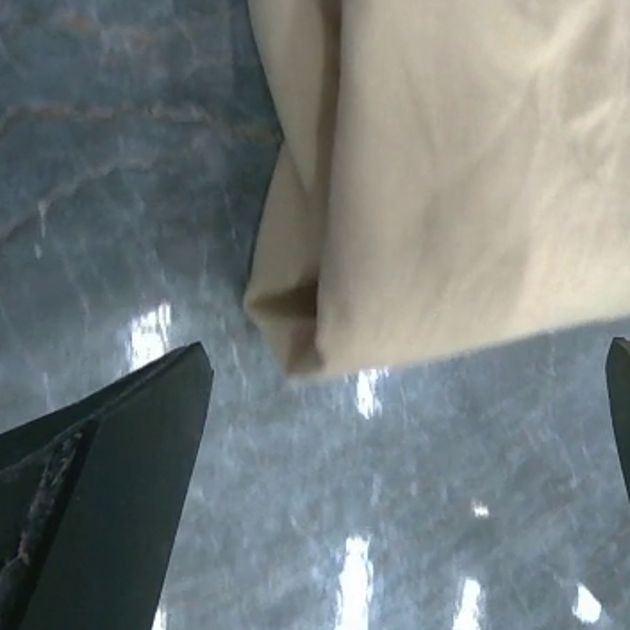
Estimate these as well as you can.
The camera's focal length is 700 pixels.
**What's the horizontal offset of the tan cloth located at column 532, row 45 from the tool tip in this view? Answer in cm.**
right 3.3 centimeters

**Give the along-axis distance from the fingertip plane to the tan cloth. Answer in cm.**
8.3 centimeters

